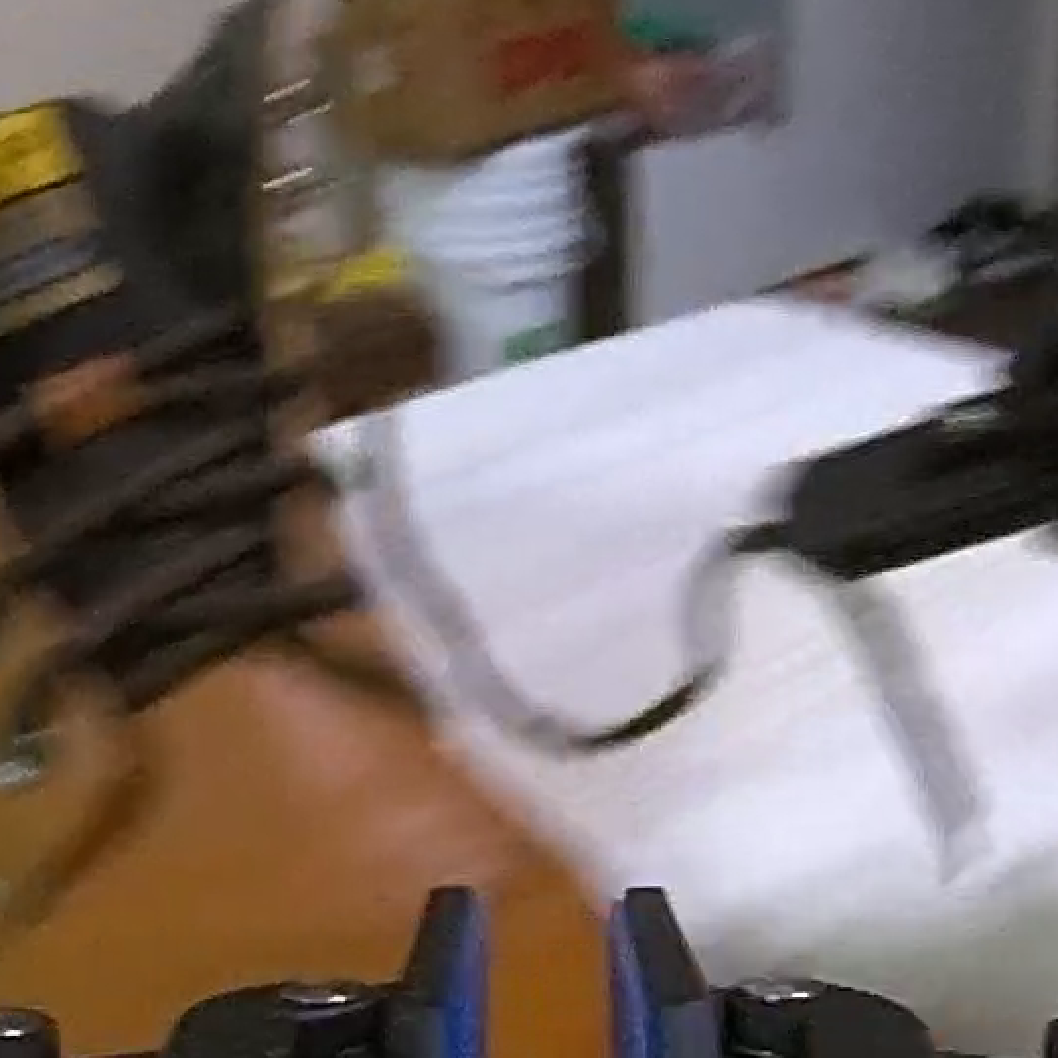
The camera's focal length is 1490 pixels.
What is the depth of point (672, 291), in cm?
243.6
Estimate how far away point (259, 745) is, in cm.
22.0
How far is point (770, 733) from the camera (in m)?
0.385
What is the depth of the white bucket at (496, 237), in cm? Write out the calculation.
Actual size: about 28.0 cm
Edge pixels: (419, 274), (591, 239)
Size in the image = sqrt((591 - 419)^2 + (274 - 239)^2) = 176 px
Distance from the camera = focal length * actual size / size in the image = 1490 * 28.0 / 176 = 237.0 cm
